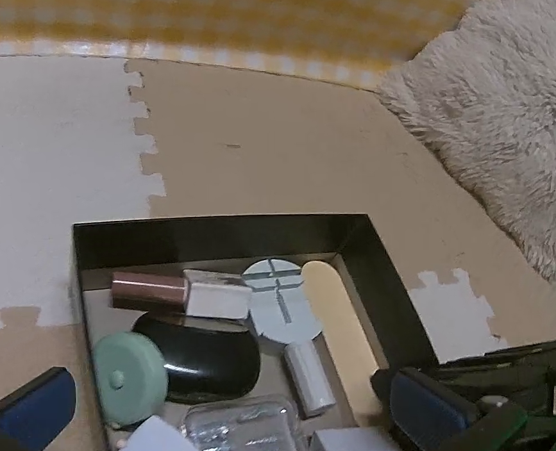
distance camera to the surface at (462,191) (centimeters) = 54.9
distance camera to the surface at (194,20) (centimeters) = 46.6
distance camera to the surface at (10,36) (centimeters) = 40.6
distance camera to the surface at (171,330) (centimeters) = 26.8
distance camera to the surface at (154,376) (centimeters) = 23.4
distance camera to the surface at (328,18) (centimeters) = 50.6
